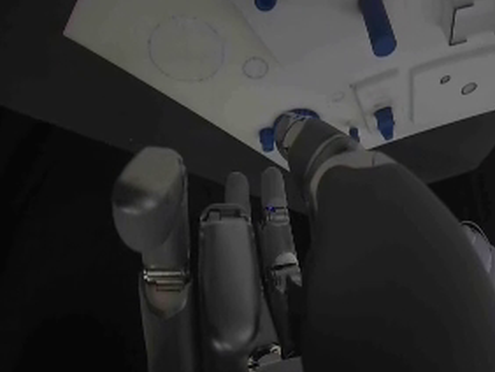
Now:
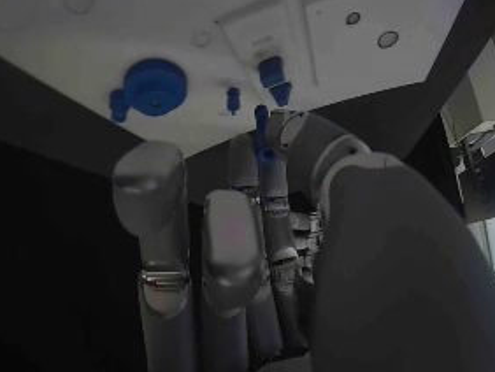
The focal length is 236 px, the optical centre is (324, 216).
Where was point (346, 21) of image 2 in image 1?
[440, 81]
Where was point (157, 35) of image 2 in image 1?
[307, 94]
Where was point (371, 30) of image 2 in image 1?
[457, 84]
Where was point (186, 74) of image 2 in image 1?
[320, 118]
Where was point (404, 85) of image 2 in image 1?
[479, 114]
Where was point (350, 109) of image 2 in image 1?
[434, 135]
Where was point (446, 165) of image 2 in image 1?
out of view
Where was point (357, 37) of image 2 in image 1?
[446, 90]
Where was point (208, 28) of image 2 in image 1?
[344, 90]
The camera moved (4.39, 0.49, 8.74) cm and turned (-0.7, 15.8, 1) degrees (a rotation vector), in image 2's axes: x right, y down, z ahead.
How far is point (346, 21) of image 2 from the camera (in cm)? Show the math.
Same point in image 1: (440, 81)
Lens distortion: too large to triangulate
Depth ≈ 17.9 cm
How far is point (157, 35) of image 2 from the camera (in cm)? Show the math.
Same point in image 1: (307, 94)
Lens distortion: too large to triangulate
Depth ≈ 13.1 cm
